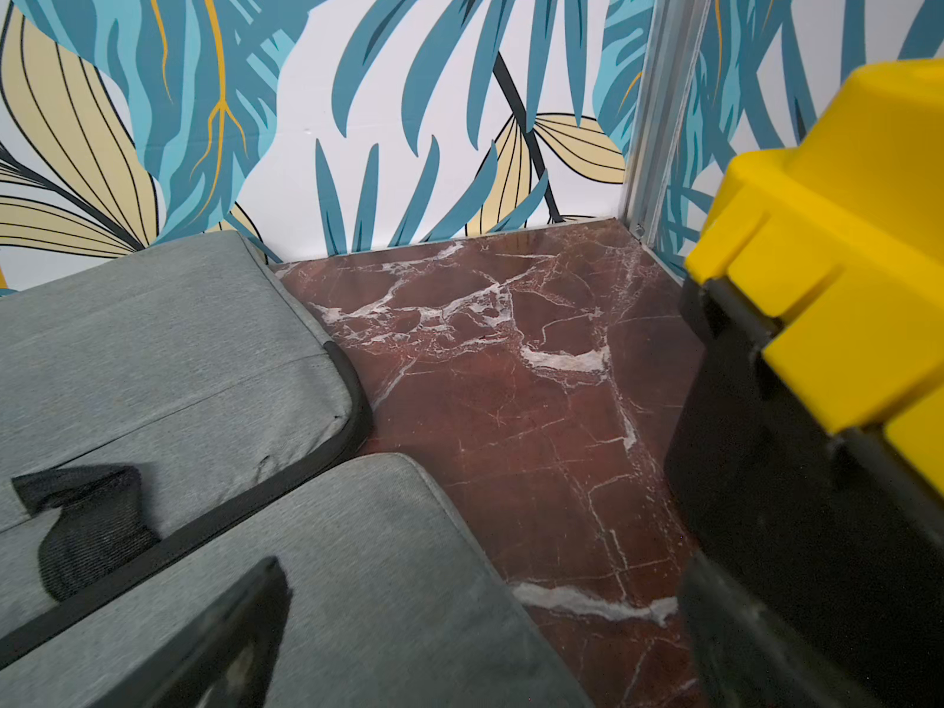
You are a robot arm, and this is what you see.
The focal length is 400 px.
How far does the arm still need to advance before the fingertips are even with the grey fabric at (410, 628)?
Something like 2.7cm.
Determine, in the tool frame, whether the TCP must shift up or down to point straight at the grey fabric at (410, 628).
Move the gripper down.
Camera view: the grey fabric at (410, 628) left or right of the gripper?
Left.
